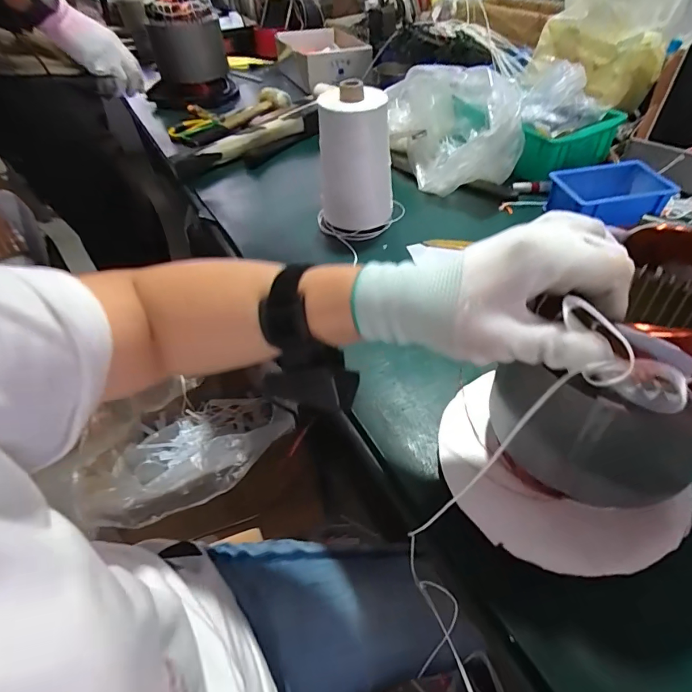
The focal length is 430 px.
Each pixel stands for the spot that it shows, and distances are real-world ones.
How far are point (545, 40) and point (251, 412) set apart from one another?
3.153 feet

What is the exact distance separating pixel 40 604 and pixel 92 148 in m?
1.015

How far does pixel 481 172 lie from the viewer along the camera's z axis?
2.209ft

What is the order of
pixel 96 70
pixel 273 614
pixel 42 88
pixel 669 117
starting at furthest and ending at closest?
pixel 42 88 → pixel 96 70 → pixel 669 117 → pixel 273 614

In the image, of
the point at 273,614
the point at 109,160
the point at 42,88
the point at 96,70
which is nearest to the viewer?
the point at 273,614

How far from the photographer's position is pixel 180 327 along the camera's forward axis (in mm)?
308

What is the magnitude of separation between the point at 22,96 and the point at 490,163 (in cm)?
85.8

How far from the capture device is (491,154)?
648mm

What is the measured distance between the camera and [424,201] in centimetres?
71.1

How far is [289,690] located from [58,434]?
0.329 metres

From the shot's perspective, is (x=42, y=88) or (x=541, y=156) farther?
(x=42, y=88)

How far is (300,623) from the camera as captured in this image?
1.367 ft

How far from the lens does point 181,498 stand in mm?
670

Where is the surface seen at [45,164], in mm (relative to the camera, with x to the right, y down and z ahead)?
(-646, -385, 1005)

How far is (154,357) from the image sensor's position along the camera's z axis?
0.324 metres

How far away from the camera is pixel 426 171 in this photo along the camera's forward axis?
704mm

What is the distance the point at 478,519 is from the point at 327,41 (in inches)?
49.30

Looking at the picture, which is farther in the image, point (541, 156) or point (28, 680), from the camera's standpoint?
point (541, 156)

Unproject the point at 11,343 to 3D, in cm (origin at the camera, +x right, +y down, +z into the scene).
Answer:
(-16.6, 0.1, 22.5)

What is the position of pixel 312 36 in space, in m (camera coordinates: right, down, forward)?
(-0.078, -0.768, 1.152)

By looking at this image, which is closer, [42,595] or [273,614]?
[42,595]

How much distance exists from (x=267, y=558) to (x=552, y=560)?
1.046 feet

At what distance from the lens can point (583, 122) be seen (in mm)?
670
